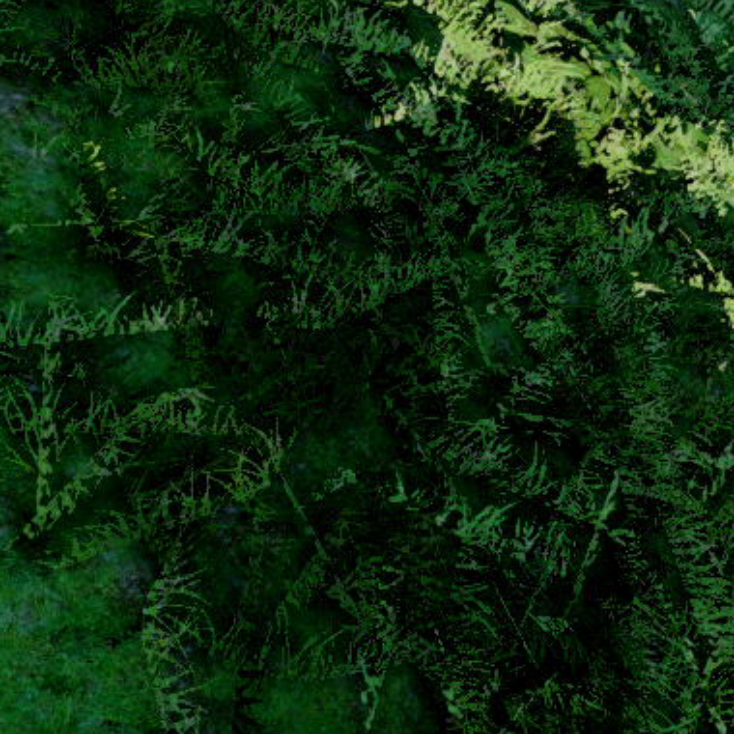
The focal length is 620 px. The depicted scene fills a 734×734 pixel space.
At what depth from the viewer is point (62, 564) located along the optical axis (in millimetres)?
2942

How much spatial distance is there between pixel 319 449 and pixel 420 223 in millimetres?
1769

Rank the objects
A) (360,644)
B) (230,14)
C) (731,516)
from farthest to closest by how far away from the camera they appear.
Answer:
(731,516) → (230,14) → (360,644)

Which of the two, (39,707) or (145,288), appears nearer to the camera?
(39,707)

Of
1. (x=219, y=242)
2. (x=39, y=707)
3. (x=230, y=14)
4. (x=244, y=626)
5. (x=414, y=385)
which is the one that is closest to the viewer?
(x=39, y=707)

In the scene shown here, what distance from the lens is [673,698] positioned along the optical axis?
13.1 ft

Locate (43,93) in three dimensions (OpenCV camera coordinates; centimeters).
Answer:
(-183, -157, 349)

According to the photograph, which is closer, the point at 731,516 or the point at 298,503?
the point at 298,503

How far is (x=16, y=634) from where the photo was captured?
2.83 m

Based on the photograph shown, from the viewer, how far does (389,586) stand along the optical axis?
3.36 meters

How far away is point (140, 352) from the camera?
332cm

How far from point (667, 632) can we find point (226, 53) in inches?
188

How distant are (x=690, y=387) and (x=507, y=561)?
6.89 feet

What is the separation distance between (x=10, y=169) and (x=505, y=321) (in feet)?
10.3

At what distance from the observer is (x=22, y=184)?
10.9 ft

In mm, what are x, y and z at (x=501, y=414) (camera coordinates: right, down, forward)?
(885, 284, 4037)

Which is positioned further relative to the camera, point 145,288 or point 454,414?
point 454,414

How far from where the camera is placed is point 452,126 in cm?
456

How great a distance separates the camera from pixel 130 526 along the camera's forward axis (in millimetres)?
3094

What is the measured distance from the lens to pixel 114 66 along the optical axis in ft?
11.8

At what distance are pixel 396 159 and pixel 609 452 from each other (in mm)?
2581

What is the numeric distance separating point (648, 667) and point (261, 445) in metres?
2.61

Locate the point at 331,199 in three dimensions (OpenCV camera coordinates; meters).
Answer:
(-0.22, -1.11, 3.96)
